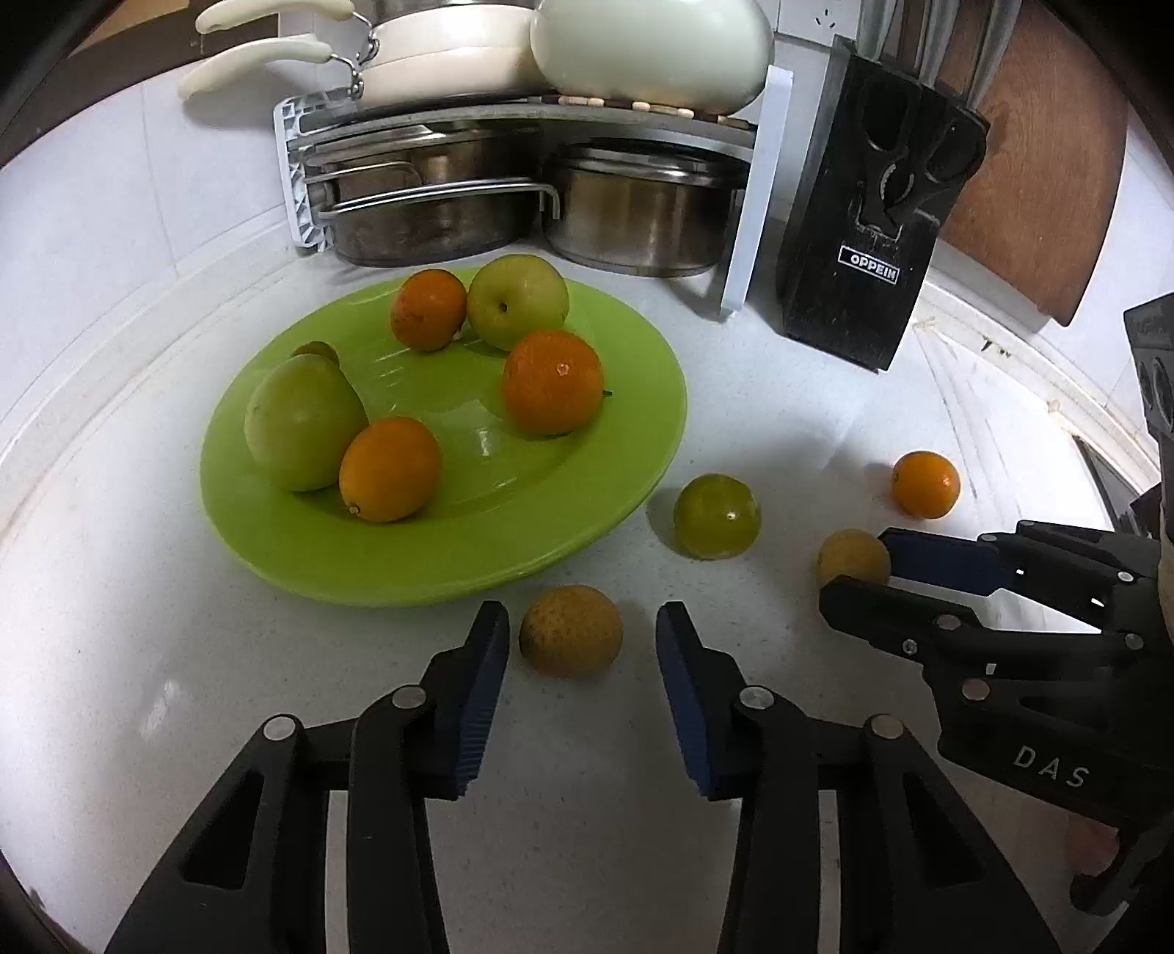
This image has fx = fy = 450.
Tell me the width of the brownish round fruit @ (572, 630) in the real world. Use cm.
3

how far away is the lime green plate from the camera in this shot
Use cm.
15

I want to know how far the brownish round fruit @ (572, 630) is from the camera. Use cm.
11

